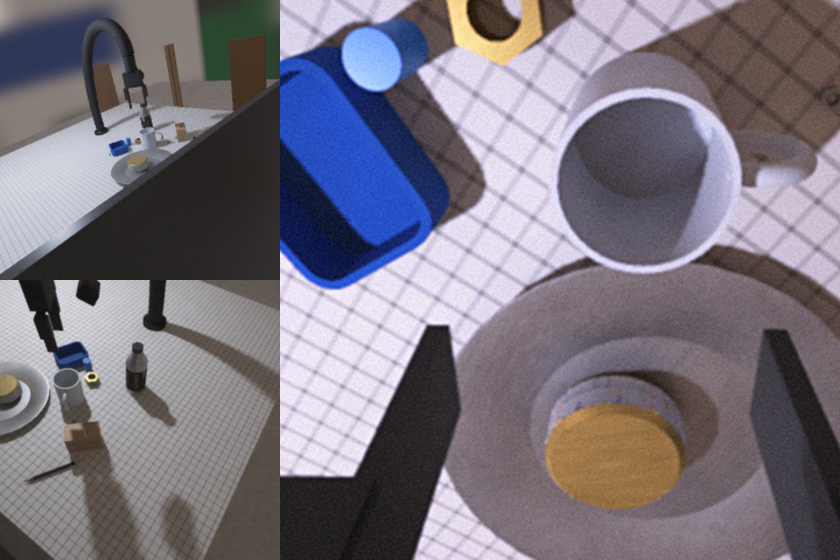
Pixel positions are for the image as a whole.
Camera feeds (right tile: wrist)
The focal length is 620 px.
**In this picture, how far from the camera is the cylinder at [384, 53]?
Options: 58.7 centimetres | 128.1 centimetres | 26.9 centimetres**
26.9 centimetres

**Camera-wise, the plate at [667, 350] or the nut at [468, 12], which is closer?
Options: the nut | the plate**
the nut

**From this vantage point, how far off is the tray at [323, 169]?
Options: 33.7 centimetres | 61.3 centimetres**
33.7 centimetres

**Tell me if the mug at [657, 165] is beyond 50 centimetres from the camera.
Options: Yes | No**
No

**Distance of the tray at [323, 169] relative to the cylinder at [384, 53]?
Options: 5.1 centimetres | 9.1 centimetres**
9.1 centimetres

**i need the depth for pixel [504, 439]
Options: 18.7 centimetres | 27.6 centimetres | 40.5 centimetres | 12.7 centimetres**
40.5 centimetres

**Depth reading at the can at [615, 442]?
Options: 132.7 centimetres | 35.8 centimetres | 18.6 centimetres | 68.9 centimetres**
35.8 centimetres

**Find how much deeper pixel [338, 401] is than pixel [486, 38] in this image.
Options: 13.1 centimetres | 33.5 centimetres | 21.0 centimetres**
13.1 centimetres

